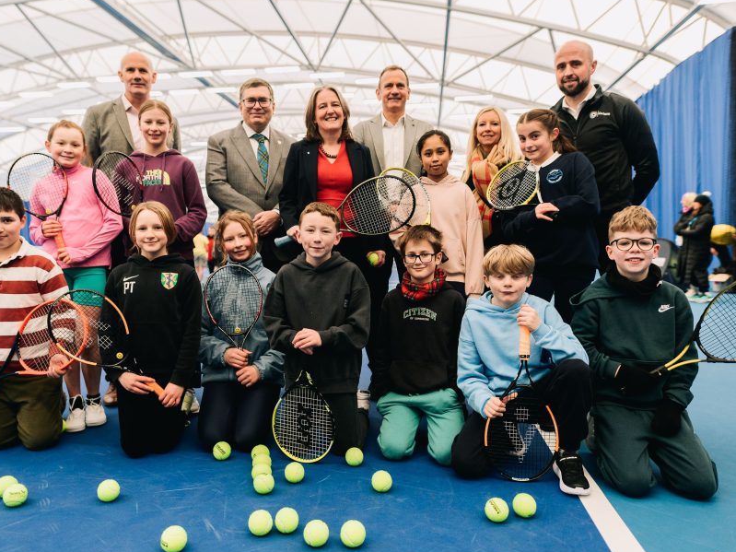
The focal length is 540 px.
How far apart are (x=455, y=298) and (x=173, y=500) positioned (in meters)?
1.92

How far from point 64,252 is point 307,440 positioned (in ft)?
6.69

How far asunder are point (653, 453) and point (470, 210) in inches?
67.7

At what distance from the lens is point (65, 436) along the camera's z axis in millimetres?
3362

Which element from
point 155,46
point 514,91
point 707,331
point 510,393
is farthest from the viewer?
point 514,91

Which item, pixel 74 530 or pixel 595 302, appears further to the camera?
pixel 595 302

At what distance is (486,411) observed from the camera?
2.69 metres

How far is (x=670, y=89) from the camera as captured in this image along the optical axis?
48.5 feet

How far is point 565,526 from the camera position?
2.32 metres

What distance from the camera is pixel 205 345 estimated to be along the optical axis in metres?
3.45

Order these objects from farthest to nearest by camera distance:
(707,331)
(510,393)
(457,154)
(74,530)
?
(457,154) → (707,331) → (510,393) → (74,530)

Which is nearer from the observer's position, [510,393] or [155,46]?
[510,393]

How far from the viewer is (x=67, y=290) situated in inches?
136

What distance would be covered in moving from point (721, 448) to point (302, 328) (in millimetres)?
2537

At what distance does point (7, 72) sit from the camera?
2013 cm

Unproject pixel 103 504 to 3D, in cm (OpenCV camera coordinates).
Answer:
(-125, 108, 247)

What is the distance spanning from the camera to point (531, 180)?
11.3 ft

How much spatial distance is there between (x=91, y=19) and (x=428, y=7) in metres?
10.1

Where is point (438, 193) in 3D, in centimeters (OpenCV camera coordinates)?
(46, -55, 360)

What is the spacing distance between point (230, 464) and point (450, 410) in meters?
1.30

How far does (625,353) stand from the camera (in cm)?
293

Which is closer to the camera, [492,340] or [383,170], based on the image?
[492,340]

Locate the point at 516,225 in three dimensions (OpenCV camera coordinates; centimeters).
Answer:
(91, -31, 336)
